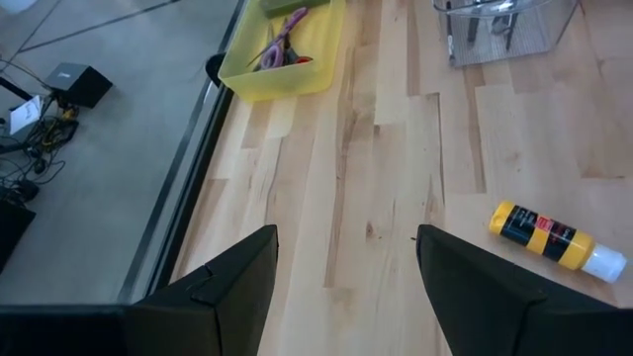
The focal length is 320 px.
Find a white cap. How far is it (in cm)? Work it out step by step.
Pixel: (605, 263)
Endpoints: (598, 277), (611, 250)
Apparent size = sqrt((611 - 598)^2 + (277 - 250)^2) = 30 px
True size ≈ 2.5 cm
Distance from the camera = focal length * true size / apparent size = 320 * 2.5 / 30 = 26.7 cm
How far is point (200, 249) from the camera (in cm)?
45.0
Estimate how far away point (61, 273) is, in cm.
190.7
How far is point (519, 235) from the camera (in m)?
0.293
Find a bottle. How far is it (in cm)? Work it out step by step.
Pixel: (550, 238)
Endpoints: (550, 258), (565, 226)
Apparent size = sqrt((565 - 550)^2 + (258 - 226)^2) = 35 px
True size ≈ 3.1 cm
Distance from the camera = focal length * true size / apparent size = 320 * 3.1 / 35 = 28.3 cm
